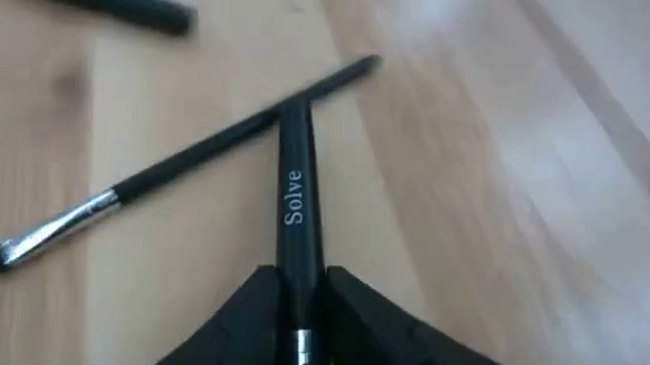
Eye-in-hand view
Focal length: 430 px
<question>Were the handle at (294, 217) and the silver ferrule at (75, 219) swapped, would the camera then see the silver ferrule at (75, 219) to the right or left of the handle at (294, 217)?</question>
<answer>right</answer>
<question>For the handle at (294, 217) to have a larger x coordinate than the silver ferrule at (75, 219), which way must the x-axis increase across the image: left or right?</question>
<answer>right</answer>
